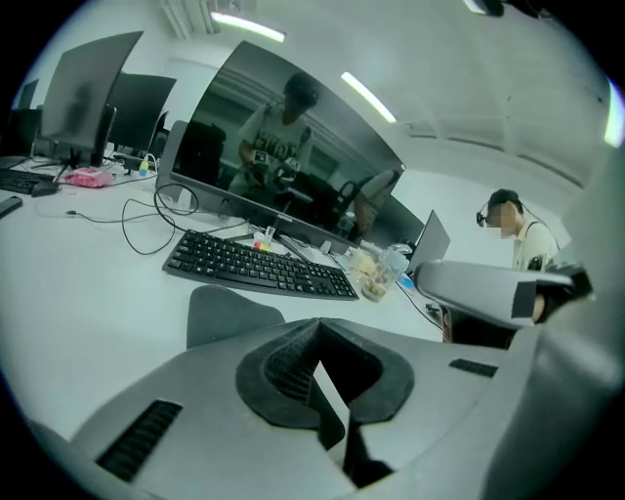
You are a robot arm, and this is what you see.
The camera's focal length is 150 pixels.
Q1. How far does the camera sit from the wide dark monitor at (284, 157)? Write "missing" for anything that's not in the picture.
A1. About 31 centimeters.

